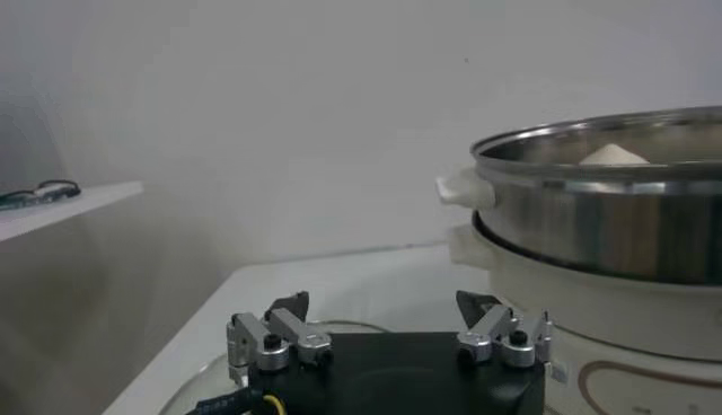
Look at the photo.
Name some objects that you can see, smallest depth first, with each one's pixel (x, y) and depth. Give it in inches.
1. white electric cooker: [621, 346], 9.7 in
2. stainless steel steamer pot: [528, 191], 10.4 in
3. white shelf: [25, 220], 17.1 in

